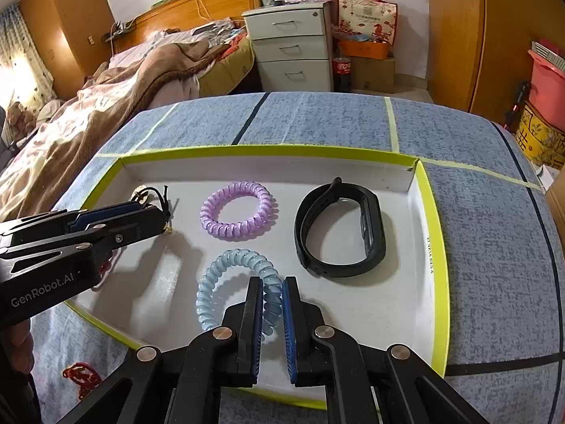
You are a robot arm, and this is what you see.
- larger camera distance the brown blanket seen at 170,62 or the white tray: The brown blanket
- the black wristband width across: 5 cm
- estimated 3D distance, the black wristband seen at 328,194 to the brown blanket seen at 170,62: 86 cm
